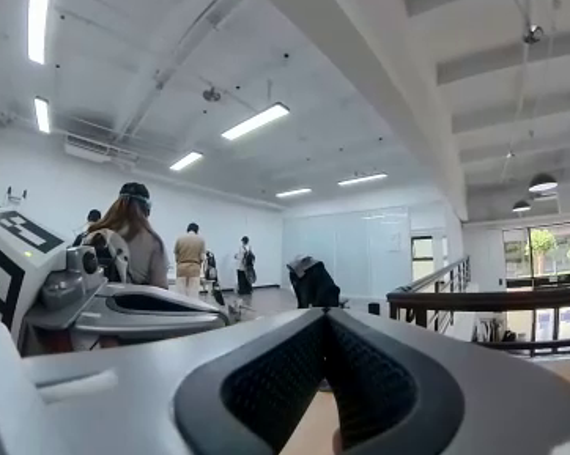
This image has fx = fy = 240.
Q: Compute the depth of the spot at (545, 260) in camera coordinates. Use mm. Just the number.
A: 3846
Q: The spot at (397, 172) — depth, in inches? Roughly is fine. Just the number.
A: 205
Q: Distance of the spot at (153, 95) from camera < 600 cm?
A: yes
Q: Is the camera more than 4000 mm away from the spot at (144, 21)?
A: no
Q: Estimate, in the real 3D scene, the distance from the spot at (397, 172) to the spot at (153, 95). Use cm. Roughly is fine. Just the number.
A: 520
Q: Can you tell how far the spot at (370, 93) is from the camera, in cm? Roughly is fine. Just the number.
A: 117
